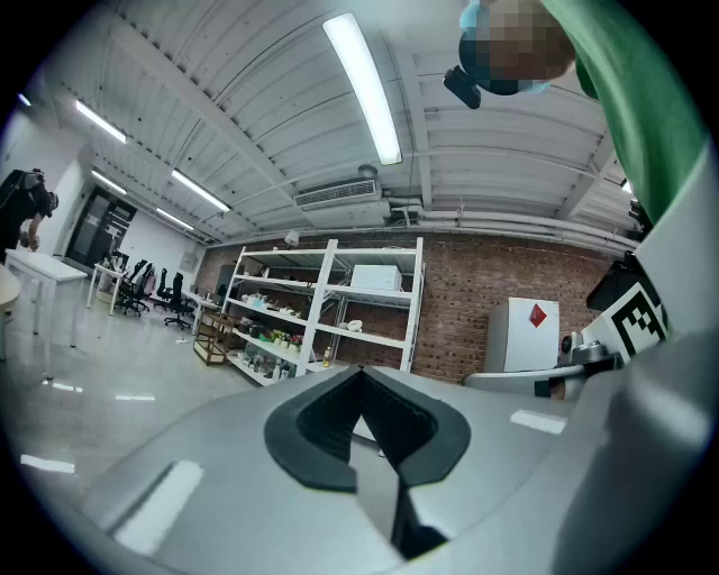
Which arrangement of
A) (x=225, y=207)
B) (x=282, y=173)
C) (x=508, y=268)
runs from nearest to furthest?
1. (x=508, y=268)
2. (x=282, y=173)
3. (x=225, y=207)

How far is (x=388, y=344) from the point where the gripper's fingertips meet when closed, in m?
1.341

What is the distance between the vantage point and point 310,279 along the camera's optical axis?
2.735 meters

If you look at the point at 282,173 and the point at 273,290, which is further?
the point at 273,290

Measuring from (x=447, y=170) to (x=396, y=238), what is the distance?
1.146 metres

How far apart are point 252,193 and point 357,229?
210.4 cm

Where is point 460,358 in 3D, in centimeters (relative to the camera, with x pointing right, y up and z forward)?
(117.0, -87.5, 165.8)

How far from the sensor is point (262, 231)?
150.15 inches

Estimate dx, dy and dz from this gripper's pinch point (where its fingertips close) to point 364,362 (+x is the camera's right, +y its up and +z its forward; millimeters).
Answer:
(84, -949, 1885)

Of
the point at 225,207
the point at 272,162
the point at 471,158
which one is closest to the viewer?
the point at 471,158

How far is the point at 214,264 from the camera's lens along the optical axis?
4.528 metres

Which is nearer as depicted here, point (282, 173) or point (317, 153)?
point (317, 153)

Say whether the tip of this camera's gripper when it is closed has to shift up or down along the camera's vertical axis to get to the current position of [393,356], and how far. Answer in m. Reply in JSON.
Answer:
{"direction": "down", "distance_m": 0.840}

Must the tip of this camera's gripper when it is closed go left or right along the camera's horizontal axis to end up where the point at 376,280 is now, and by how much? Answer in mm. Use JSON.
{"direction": "right", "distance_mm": 182}

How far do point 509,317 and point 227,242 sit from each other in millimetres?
6474

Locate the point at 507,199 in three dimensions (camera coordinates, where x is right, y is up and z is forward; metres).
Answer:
(1.953, 1.082, 1.641)

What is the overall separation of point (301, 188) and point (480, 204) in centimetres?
264.7

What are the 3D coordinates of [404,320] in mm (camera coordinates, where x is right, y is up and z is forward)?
(585, -472, 2003)

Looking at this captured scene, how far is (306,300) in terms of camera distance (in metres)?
2.583

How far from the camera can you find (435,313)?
1.912 metres

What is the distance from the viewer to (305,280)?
2770 mm

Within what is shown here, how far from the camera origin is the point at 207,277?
4.481 m

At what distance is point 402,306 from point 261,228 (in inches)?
156.69

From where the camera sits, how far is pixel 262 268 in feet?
7.853

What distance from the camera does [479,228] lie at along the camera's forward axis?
1.806 meters

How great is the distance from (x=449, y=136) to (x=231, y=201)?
388.1 cm

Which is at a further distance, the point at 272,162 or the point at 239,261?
the point at 239,261
